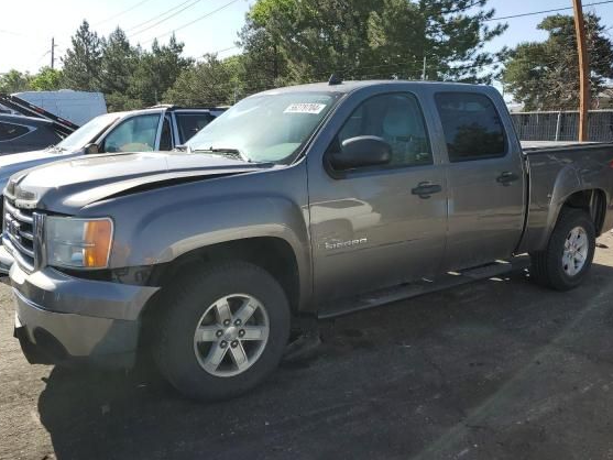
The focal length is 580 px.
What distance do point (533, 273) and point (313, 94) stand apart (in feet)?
9.92

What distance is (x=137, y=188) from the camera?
3.10 metres

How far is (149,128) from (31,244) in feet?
17.0

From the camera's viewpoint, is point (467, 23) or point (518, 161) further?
point (467, 23)

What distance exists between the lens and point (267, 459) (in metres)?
2.89

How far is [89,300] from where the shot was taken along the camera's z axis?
291cm

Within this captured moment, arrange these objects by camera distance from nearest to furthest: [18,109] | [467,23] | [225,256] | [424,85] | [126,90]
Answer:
1. [225,256]
2. [424,85]
3. [18,109]
4. [467,23]
5. [126,90]

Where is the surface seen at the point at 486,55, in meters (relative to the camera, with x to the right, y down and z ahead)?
(9.91, -9.58, 32.13)

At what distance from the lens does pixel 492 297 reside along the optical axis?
18.4 ft

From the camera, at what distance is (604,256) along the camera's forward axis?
24.4 ft

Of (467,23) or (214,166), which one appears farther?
(467,23)

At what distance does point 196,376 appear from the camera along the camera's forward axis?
10.7 feet

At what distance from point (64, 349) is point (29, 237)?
0.73 metres

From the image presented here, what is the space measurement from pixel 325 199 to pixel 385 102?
1040 mm

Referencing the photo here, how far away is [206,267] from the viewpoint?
130 inches

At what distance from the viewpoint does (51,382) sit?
3.71m

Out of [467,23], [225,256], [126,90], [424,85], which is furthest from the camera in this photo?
[126,90]

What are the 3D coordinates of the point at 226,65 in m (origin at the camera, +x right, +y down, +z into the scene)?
(-6.86, -14.03, 49.65)

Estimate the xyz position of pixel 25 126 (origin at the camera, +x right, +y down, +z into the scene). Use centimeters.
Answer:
(-470, -174, 969)

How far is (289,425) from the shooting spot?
322 centimetres

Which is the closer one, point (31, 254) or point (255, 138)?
point (31, 254)

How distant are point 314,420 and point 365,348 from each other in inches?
46.0

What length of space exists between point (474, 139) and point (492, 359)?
5.81 ft
